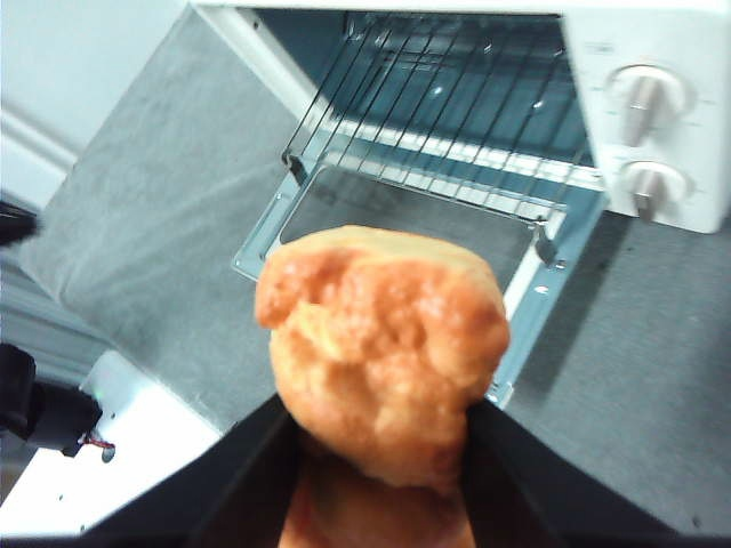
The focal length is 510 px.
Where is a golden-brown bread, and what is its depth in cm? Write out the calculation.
Pixel: (386, 320)
Edge pixels: (256, 304), (486, 387)
Size in the image = sqrt((486 - 256)^2 + (387 - 304)^2) = 245 px
Actual size ≈ 4.5 cm
Distance = focal length * actual size / size in the image = 510 * 4.5 / 245 = 9.4 cm
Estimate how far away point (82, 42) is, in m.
1.341
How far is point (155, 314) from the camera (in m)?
0.573
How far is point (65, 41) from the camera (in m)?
1.312
